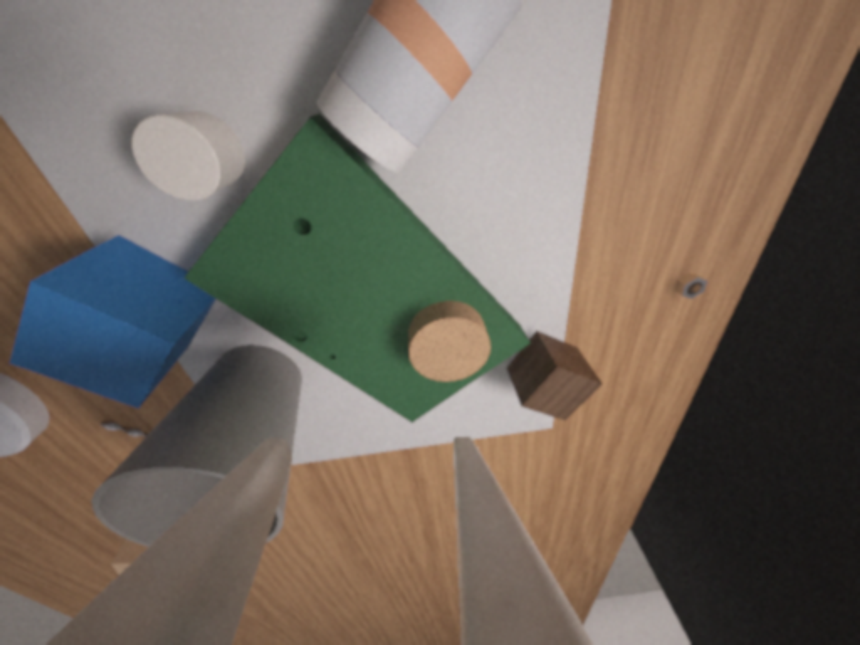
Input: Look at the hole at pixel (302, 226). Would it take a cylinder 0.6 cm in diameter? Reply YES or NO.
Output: YES.
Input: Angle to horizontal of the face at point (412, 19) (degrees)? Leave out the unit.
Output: 19
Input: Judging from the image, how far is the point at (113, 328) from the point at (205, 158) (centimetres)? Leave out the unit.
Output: 9.6
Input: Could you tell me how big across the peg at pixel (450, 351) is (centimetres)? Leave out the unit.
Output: 5.2
